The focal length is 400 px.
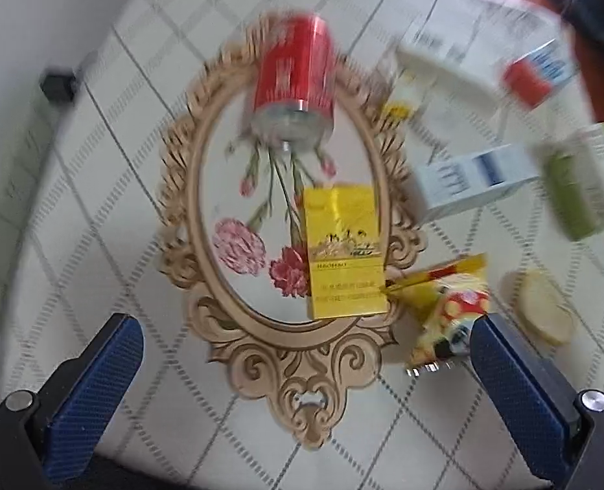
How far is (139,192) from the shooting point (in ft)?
1.003

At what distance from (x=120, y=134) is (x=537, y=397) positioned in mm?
352

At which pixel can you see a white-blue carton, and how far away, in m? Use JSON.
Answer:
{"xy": [472, 180], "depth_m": 0.283}

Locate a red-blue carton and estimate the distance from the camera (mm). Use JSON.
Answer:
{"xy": [538, 74], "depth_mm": 319}

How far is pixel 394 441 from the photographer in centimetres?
26.3

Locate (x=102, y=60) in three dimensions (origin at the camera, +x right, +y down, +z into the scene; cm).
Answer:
(-21.0, -18.6, 34.1)

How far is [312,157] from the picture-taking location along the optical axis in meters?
0.318

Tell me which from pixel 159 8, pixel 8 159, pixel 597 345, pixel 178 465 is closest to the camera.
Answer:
pixel 178 465

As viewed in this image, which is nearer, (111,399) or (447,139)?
(111,399)

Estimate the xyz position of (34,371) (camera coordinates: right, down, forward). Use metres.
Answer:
(-0.220, 0.112, 0.263)

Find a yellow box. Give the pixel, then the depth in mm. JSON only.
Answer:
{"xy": [343, 249], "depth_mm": 287}

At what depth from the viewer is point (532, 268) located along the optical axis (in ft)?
0.985

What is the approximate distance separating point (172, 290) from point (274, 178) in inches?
4.70

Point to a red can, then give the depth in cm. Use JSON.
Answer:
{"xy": [295, 77], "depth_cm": 26.7}

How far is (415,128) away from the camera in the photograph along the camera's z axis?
0.330 m

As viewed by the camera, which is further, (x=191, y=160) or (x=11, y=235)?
(x=11, y=235)

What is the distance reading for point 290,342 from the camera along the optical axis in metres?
0.281

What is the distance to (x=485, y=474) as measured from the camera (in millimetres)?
254

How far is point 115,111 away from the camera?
0.325 meters

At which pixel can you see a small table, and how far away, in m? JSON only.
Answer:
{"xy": [146, 123], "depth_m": 0.322}

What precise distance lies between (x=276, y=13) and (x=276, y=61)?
13.3 cm

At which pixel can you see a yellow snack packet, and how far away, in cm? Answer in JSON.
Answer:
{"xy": [443, 303], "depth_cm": 24.3}

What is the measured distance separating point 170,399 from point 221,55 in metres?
0.306
